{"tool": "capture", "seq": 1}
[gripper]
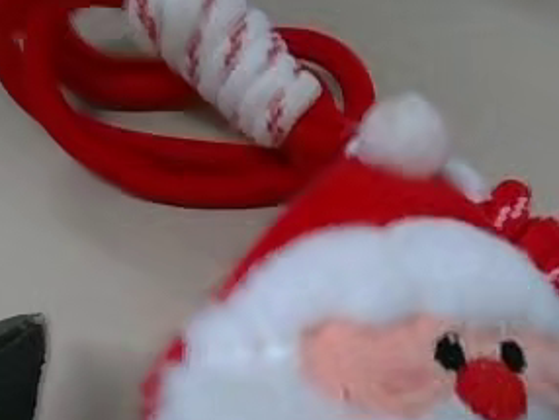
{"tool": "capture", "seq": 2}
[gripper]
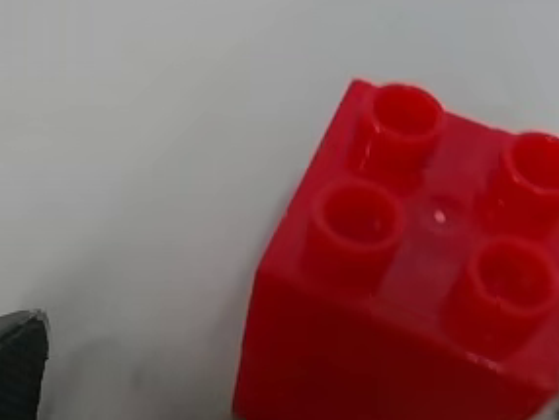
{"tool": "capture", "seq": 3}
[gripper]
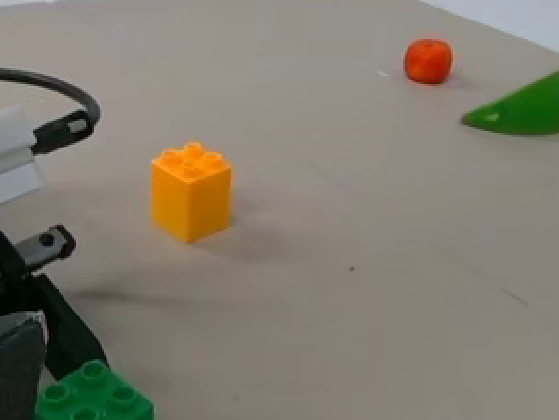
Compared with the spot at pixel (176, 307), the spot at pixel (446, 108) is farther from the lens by 10.3 inches.
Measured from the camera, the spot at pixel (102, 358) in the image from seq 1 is 4.2 inches away.
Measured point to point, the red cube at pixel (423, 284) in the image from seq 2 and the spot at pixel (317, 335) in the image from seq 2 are 0.5 inches apart.
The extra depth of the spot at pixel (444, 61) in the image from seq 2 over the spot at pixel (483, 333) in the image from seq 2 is 2.8 inches.
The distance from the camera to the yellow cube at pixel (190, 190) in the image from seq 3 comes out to 14.9 inches.
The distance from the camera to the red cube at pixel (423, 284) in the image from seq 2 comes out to 3.1 inches.
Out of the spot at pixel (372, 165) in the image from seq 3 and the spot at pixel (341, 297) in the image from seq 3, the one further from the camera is the spot at pixel (372, 165) in the image from seq 3.
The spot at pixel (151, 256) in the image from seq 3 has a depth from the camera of 15.1 inches.
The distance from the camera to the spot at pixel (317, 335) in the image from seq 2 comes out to 3.2 inches.
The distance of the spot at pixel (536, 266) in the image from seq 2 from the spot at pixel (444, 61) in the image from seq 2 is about 3.1 inches.
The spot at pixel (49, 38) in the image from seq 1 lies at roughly 4.8 inches from the camera.
